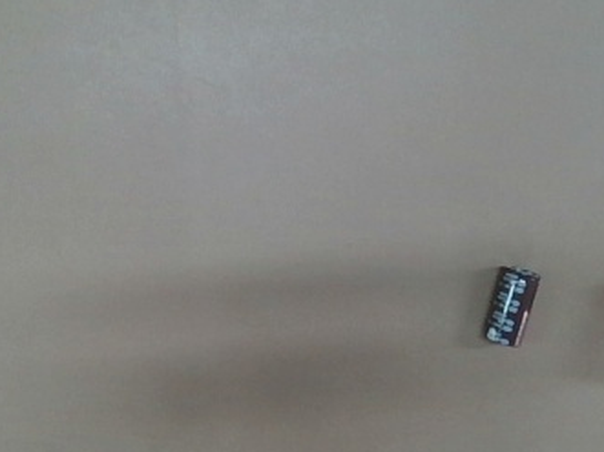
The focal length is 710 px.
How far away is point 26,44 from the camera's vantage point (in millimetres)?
545

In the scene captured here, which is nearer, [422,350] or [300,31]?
[300,31]

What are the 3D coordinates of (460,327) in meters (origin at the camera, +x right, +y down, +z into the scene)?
(0.132, 0.085, 0.605)

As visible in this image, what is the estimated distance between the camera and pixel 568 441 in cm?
62.7

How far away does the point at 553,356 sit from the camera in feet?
2.020

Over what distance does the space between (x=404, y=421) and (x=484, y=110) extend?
0.270 metres

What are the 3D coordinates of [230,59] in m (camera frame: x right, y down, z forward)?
(-0.057, -0.133, 0.561)

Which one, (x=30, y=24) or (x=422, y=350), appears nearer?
(x=30, y=24)

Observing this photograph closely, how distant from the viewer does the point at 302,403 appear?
60.2cm

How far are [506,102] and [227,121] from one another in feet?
0.740

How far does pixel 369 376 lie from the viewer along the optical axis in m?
0.604

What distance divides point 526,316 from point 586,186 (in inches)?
4.68

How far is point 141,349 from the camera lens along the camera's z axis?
0.585 meters

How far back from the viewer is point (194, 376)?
591 millimetres

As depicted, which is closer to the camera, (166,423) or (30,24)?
(30,24)

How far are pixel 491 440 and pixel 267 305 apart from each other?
228 millimetres

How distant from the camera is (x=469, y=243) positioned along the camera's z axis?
1.958 feet

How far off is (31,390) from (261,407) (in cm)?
19.6

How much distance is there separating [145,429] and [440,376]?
256 millimetres

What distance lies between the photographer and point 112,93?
1.825 ft

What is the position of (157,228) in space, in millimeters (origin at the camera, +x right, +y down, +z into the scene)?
(-119, 2, 573)
